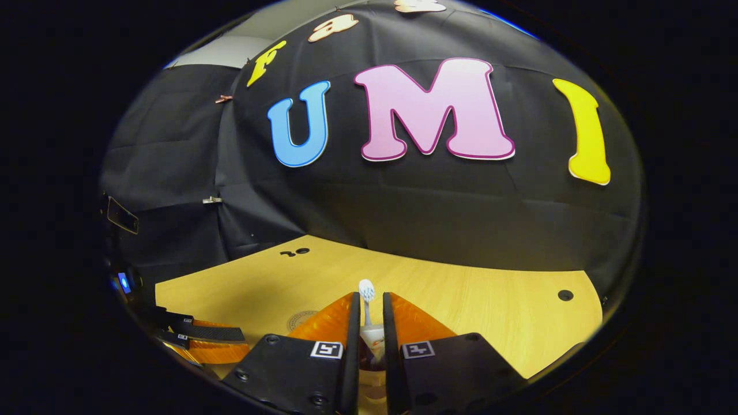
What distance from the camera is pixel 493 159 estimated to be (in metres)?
0.301

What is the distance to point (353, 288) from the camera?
406 mm

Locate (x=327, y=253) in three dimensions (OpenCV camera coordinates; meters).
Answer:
(-0.141, 0.157, 0.609)

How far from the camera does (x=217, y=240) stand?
2.518 feet

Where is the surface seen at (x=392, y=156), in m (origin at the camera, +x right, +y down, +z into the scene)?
(0.057, -0.150, 0.412)

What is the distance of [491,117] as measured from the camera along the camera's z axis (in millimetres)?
269

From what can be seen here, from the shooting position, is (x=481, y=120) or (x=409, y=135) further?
(x=409, y=135)

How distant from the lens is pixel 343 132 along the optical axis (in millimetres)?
456

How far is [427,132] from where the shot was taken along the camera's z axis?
35.2 cm

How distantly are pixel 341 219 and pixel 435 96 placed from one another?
1.602 feet

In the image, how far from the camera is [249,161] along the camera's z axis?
75.0 cm

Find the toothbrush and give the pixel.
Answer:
(366, 290)

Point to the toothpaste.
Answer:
(373, 341)

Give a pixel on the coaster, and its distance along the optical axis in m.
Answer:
(300, 319), 0.294 m

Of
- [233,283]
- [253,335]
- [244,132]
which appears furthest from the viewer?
[244,132]

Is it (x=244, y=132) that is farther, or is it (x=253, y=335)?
(x=244, y=132)

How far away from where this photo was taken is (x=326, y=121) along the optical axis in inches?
18.34

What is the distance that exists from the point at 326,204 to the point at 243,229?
0.571 meters

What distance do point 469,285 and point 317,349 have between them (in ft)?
1.319

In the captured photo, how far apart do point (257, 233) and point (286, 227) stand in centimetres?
19.4
